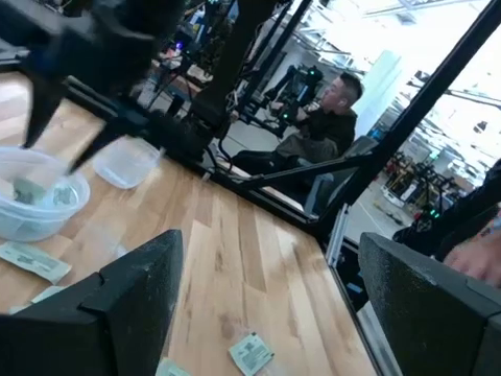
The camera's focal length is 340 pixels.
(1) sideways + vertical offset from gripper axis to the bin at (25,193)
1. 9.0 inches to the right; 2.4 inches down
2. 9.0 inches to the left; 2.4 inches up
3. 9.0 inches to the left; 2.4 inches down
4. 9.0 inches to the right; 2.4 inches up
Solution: 3
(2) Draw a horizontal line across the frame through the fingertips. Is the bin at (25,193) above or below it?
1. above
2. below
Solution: 1
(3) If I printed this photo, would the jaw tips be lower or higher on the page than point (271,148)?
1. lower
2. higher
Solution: 1
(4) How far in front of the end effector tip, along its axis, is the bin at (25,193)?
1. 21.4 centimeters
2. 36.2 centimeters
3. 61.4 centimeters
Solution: 1
